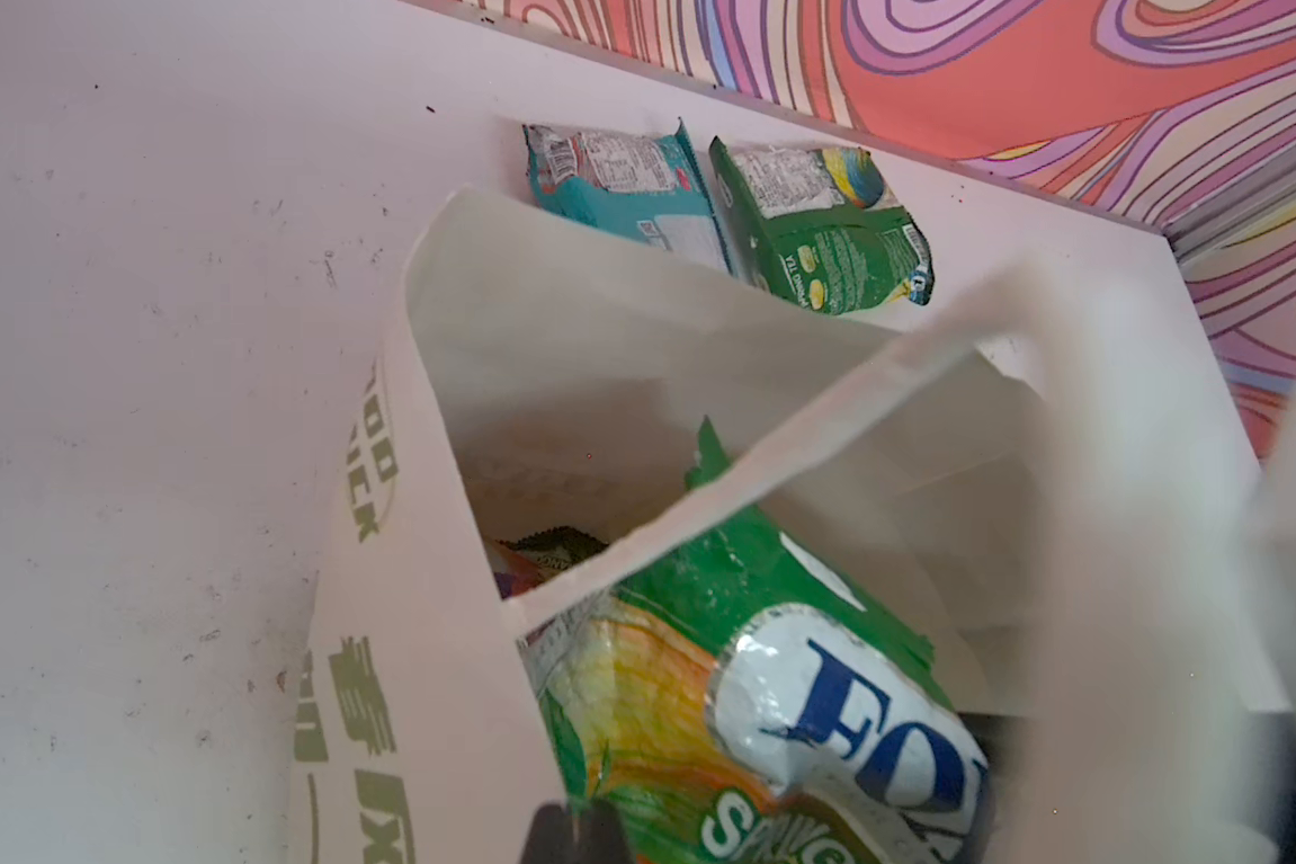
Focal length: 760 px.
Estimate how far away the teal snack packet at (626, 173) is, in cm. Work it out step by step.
Real size ≈ 12.7 cm
Endpoints: (526, 139), (710, 202)
Size in the image = sqrt((710 - 526)^2 + (202 - 139)^2) = 194 px
Distance = focal length * real size / size in the image = 760 * 12.7 / 194 = 49.8 cm
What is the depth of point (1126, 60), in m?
0.63
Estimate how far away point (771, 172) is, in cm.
53.1
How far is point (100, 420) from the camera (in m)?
0.34
